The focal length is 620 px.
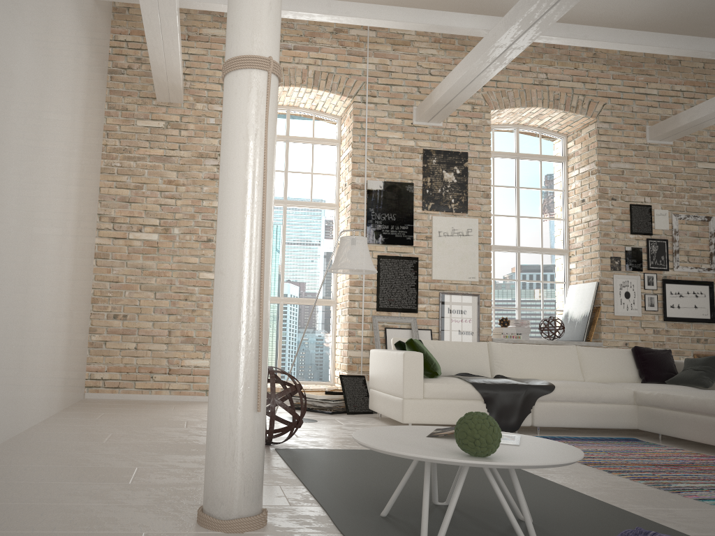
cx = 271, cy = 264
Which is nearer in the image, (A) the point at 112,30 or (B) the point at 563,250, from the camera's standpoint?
(A) the point at 112,30

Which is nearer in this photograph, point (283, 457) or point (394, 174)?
point (283, 457)

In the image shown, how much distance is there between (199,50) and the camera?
7.55m

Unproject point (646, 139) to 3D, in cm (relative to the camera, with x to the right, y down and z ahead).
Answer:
(489, -164, 811)

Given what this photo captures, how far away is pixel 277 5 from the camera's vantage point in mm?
2698

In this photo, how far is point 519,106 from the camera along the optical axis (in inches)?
313

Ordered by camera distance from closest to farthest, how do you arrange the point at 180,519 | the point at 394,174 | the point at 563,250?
the point at 180,519
the point at 394,174
the point at 563,250

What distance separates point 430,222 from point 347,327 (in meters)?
1.66

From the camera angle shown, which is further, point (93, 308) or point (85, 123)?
point (93, 308)

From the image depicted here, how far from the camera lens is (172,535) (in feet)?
7.56

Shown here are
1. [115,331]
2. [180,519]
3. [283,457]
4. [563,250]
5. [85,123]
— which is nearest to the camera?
[180,519]

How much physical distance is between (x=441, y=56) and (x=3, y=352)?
6.40m

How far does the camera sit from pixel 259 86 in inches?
102

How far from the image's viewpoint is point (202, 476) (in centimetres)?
330

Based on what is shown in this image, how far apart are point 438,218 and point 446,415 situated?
10.1 feet

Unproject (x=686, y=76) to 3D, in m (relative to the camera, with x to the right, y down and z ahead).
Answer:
(5.53, -2.51, 8.30)

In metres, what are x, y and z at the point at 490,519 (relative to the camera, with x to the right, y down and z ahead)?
(0.93, 1.08, 2.65)

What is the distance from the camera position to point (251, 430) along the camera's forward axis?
2.45m

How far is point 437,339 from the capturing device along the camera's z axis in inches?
295

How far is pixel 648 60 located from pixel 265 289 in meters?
8.11

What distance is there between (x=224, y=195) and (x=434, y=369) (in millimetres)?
3500

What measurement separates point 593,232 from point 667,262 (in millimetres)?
986

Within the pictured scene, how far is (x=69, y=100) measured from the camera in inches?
215
